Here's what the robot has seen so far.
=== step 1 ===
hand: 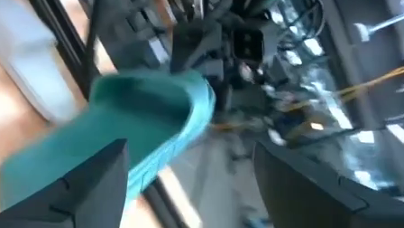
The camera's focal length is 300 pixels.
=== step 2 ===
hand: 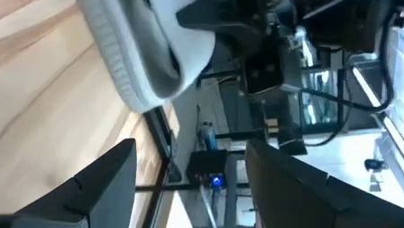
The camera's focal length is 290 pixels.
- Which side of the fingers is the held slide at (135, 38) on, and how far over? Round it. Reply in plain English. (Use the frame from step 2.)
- 3 centimetres left.
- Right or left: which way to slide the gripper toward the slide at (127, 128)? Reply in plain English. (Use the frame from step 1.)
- Going by the photo, left.
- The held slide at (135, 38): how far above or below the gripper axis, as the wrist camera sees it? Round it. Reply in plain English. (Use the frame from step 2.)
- Just 3 centimetres up.
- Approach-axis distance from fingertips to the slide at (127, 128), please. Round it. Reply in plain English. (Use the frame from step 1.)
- 15 centimetres along the approach axis.
